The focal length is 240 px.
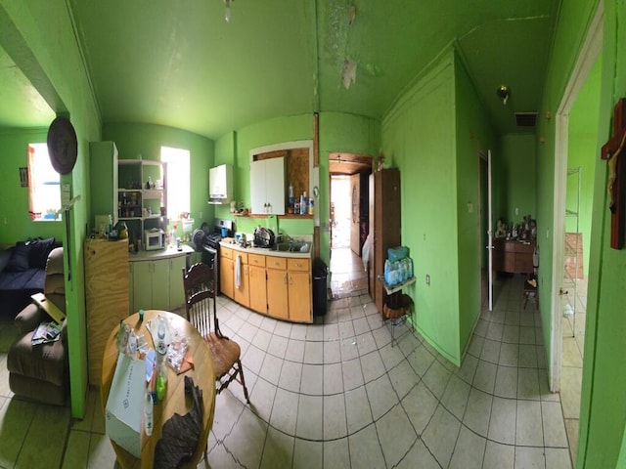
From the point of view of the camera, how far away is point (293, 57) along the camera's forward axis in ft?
5.21

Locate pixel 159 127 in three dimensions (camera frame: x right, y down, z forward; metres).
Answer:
(-1.99, -1.39, 3.10)

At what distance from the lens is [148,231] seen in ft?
9.38

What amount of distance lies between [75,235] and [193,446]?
1.47 meters

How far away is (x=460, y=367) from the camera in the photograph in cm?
122

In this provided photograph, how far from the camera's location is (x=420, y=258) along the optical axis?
6.01 feet

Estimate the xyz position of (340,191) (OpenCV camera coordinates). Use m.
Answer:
(0.63, -0.96, 5.42)

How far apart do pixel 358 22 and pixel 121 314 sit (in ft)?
7.79

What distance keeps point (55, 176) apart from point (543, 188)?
18.9ft

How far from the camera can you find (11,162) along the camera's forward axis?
3.12 m

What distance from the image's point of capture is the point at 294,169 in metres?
2.79

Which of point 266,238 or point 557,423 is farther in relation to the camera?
point 266,238

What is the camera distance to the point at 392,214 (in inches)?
84.7

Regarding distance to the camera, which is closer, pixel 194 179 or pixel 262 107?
pixel 262 107

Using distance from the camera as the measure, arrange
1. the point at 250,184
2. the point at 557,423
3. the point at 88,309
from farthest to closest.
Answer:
the point at 250,184 → the point at 88,309 → the point at 557,423

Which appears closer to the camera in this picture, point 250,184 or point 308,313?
point 308,313

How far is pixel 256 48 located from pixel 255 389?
2062mm

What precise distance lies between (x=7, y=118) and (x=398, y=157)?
4.33 m

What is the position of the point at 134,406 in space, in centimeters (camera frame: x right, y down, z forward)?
(-59, 57, 79)

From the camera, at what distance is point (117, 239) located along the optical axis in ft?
5.91

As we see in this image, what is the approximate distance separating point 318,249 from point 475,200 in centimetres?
157

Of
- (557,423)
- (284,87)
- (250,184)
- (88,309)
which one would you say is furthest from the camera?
(250,184)

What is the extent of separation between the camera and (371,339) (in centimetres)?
138
